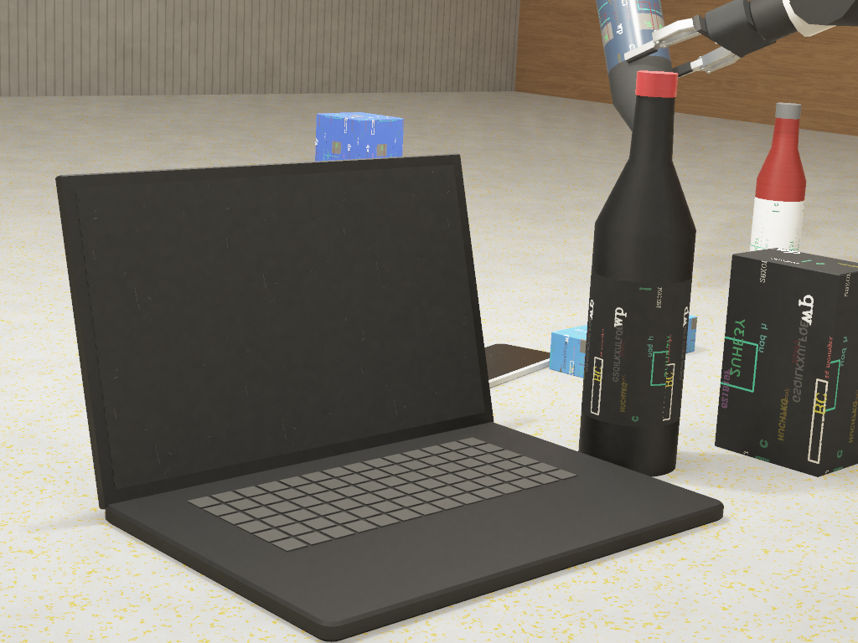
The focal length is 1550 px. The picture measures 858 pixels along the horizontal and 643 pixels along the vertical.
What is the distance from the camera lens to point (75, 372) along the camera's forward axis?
1.39 m

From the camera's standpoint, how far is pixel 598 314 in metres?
1.16

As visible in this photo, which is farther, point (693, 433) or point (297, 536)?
point (693, 433)

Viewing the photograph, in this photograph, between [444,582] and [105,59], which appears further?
[105,59]

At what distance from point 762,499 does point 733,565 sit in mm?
144

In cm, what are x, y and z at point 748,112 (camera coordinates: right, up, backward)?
(90.8, 59.4, -438.7)

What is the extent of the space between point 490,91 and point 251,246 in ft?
13.26

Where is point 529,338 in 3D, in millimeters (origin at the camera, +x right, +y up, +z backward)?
(104, -18, -1603)

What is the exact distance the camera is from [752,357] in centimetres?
122.0

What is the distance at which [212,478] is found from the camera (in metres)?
1.07

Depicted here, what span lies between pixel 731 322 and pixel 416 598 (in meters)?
0.45

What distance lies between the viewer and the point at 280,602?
0.88m

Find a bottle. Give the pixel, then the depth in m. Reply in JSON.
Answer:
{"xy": [640, 298], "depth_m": 1.138}

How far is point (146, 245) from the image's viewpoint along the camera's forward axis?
105.0 centimetres

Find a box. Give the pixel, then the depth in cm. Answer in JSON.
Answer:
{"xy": [791, 361], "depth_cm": 119.4}

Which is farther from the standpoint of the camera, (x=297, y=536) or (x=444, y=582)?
(x=297, y=536)

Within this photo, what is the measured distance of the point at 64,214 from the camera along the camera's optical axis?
101.4 centimetres

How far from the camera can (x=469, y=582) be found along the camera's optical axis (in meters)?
0.92

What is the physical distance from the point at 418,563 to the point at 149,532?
175mm
